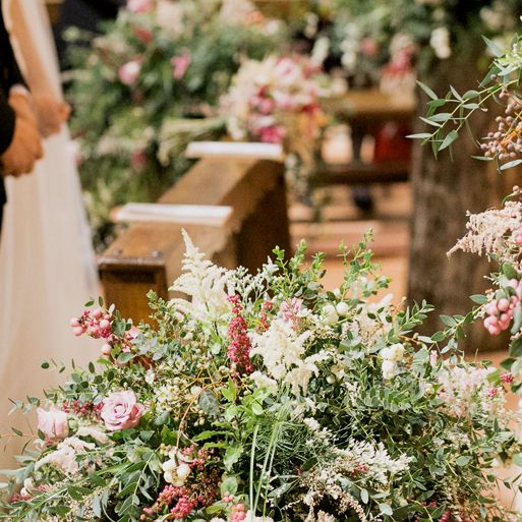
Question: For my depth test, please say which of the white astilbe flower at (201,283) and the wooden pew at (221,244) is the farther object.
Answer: wooden pew

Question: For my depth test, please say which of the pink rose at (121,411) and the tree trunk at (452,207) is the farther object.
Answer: tree trunk

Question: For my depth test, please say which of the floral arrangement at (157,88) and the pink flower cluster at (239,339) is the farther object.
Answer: floral arrangement

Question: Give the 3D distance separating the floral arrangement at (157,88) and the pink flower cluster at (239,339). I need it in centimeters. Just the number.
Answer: 228.7

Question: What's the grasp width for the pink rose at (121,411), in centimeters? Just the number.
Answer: 5.0

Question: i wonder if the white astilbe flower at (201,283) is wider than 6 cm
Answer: yep

